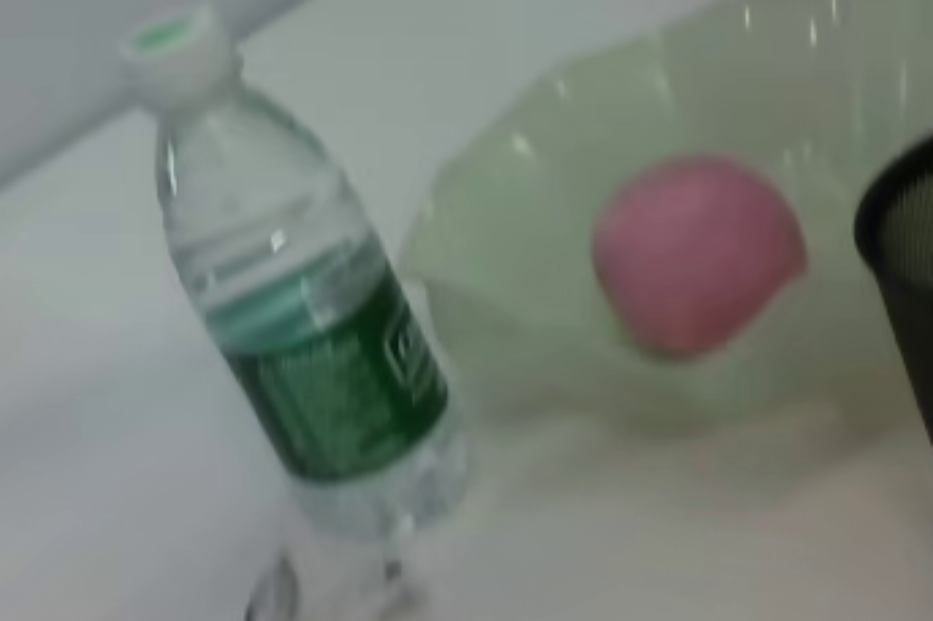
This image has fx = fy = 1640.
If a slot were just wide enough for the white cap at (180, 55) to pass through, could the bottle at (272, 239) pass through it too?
No
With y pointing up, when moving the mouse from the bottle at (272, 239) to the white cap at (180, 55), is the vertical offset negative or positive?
Positive
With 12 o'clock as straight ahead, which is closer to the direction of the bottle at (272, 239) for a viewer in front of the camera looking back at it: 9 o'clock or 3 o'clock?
3 o'clock
